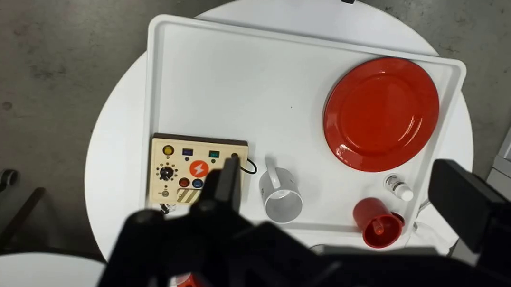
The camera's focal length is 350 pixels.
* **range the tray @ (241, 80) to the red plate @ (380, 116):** 31.5 centimeters.
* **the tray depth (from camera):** 71.6 centimeters.
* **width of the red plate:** 25.7 centimeters.
